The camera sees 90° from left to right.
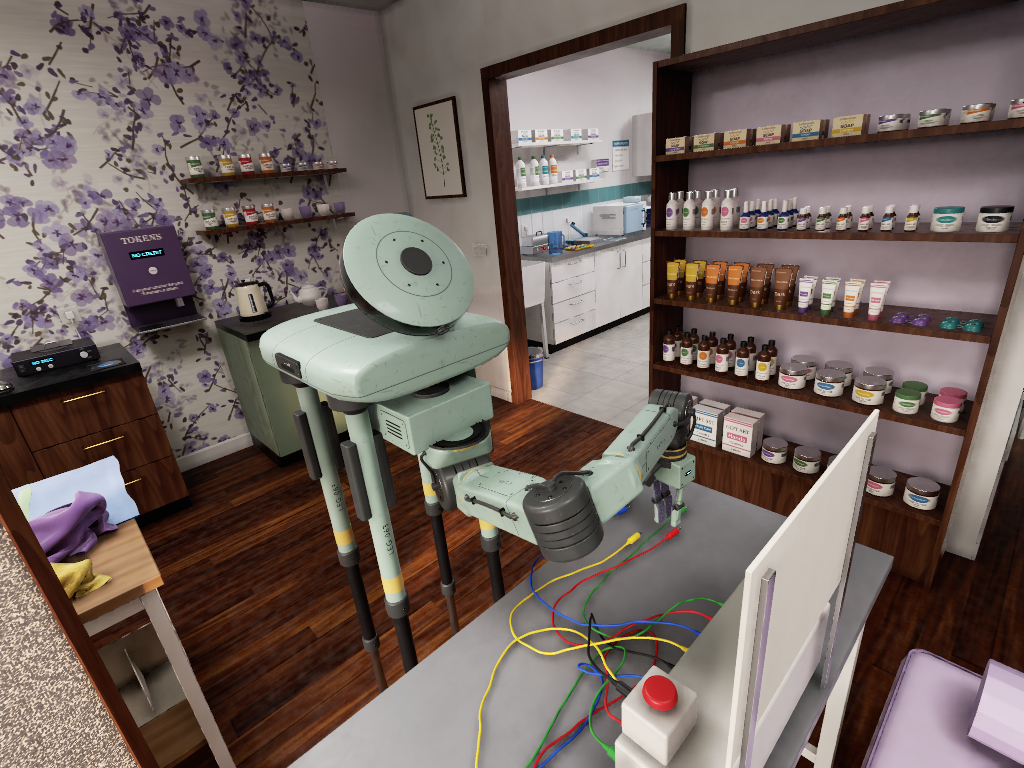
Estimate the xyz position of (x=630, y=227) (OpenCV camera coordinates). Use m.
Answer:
(1.204, -1.591, 5.233)

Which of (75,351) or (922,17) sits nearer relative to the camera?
(922,17)

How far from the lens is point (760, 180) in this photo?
213.0cm

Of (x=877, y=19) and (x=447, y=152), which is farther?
(x=447, y=152)

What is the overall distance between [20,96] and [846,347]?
3915 millimetres

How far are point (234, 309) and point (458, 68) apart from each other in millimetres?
2057

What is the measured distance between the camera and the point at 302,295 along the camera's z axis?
3345 millimetres

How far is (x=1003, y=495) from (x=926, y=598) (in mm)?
933

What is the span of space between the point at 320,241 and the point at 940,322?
3420 millimetres

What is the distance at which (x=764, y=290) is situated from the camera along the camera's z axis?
6.838 feet

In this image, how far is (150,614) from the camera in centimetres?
117.9

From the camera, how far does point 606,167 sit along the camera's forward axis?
5394mm

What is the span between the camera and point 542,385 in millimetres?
4047

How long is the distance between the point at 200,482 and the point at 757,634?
344.1cm

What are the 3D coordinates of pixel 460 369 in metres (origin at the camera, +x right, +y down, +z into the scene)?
(-0.099, -0.028, 0.994)

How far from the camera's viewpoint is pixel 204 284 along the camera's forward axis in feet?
10.33

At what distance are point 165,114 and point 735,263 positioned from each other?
3090 millimetres

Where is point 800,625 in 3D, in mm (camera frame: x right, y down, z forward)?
(319, 267, 570)

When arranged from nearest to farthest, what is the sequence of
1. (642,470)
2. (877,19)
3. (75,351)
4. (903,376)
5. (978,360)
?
(642,470) → (877,19) → (978,360) → (903,376) → (75,351)

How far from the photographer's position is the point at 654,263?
7.548 ft

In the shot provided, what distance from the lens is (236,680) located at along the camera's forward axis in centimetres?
181.7

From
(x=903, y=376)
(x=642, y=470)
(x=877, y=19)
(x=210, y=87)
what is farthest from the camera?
(x=210, y=87)
